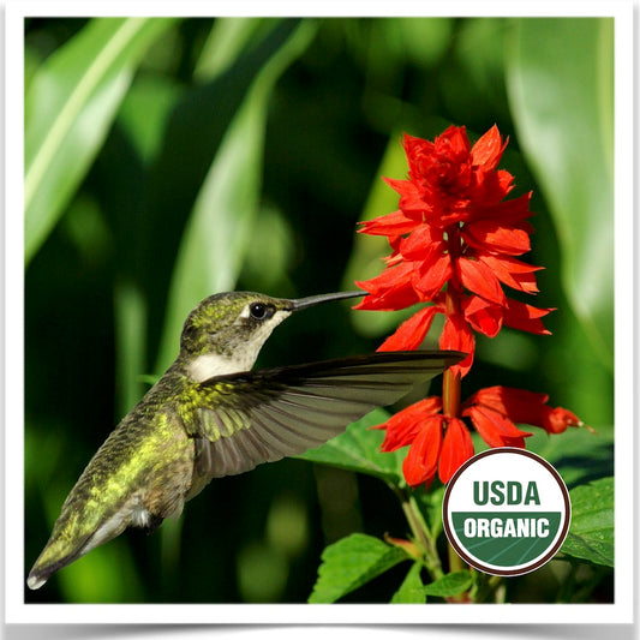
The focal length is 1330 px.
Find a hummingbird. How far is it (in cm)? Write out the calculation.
Location: (221, 418)
Opposite edges: (27, 580), (459, 353)
Size in the image = √((459 - 27)² + (580 - 353)²) = 488 px
True size ≈ 9.7 cm
Distance from the camera = focal length × true size / size in the image = 1330 × 9.7 / 488 = 26.4 cm
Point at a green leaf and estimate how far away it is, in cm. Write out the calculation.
Location: (226, 202)
Opposite edges: (159, 370), (303, 22)
Size in the image = √((303 - 159)² + (370 - 22)²) = 377 px
True size ≈ 8.9 cm
Distance from the camera = focal length × true size / size in the image = 1330 × 8.9 / 377 = 31.4 cm
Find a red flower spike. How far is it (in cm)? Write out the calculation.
Location: (461, 288)
Opposite edges: (450, 126), (454, 472)
Size in the image = √((454 - 450)² + (472 - 126)²) = 346 px
True size ≈ 6.4 cm
Distance from the camera = focal length × true size / size in the image = 1330 × 6.4 / 346 = 24.6 cm
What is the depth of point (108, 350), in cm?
32.0
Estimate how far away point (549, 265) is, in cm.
35.4
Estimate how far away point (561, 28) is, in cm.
30.3
